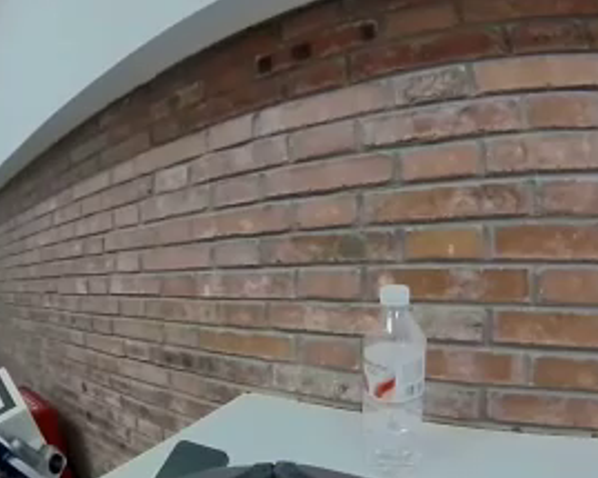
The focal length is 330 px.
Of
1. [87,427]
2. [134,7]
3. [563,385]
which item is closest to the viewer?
[563,385]

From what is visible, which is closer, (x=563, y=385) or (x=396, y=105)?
(x=563, y=385)

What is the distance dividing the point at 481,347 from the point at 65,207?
3.963 ft

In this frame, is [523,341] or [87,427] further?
[87,427]

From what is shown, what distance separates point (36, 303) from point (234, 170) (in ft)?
3.748

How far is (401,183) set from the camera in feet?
1.649

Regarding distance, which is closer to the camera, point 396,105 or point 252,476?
point 252,476

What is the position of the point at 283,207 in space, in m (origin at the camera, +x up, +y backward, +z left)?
(0.055, -0.592, 0.027)

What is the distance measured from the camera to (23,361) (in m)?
1.287

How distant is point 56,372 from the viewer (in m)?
1.078

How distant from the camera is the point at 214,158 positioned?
671 millimetres

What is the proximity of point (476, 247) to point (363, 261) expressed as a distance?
0.168 m

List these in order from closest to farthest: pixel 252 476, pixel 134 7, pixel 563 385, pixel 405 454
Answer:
pixel 252 476
pixel 405 454
pixel 563 385
pixel 134 7

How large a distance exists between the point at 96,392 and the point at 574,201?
128.9cm

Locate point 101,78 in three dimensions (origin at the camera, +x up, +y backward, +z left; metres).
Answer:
(0.366, -0.653, 0.421)

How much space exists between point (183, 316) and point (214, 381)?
16.2 centimetres

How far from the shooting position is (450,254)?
0.464 m

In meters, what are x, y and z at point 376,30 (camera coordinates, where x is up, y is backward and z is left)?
(0.343, -0.519, -0.128)

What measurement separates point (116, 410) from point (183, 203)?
696 millimetres

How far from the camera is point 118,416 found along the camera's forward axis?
86.2 centimetres

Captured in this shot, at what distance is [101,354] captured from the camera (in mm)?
892

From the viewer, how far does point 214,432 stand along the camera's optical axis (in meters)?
0.460

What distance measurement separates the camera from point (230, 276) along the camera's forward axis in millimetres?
647
